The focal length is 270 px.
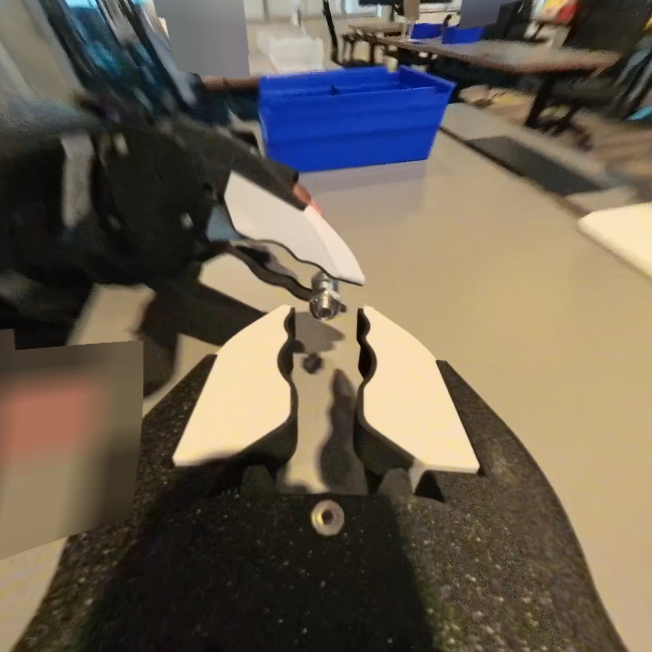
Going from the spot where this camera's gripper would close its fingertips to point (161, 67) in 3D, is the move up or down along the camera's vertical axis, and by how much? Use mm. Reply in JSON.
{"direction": "up", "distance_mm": 1571}

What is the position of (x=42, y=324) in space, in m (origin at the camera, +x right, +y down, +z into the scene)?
(-0.251, -0.001, 0.242)

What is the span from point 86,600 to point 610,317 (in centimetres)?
36.3

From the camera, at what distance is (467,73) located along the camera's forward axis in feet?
7.198

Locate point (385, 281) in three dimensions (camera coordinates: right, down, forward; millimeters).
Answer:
(62, -47, 283)

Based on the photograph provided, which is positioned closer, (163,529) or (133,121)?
(163,529)

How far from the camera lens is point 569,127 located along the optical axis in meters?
2.796

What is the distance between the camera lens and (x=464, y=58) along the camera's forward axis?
79.43 inches

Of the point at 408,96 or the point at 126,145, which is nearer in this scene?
the point at 126,145

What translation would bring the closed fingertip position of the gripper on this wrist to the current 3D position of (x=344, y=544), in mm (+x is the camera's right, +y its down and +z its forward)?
(4, 47, -98)

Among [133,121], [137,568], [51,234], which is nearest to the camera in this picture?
[137,568]

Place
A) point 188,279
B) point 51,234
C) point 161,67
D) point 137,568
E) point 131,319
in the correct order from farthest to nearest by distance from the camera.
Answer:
point 161,67
point 131,319
point 188,279
point 51,234
point 137,568

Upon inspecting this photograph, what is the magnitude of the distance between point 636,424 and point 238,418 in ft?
0.872

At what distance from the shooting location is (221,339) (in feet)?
0.774

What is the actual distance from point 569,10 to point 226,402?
240.59 inches

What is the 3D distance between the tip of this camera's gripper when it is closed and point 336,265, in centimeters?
2.8

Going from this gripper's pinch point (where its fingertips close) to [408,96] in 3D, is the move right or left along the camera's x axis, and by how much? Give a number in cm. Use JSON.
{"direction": "right", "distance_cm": 12.2}

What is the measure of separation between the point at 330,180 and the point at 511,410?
40.3 cm

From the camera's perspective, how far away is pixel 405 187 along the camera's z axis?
16.62 inches

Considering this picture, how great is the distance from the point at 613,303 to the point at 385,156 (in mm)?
383

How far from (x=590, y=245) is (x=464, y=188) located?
18.0cm

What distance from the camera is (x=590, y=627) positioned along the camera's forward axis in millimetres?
40

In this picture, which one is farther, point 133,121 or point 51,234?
point 133,121

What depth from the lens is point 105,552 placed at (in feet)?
0.154

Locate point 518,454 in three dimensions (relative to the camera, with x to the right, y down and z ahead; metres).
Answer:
(0.044, 0.030, 0.063)

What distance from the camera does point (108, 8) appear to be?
1.812 m

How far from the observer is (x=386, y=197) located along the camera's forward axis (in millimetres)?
401
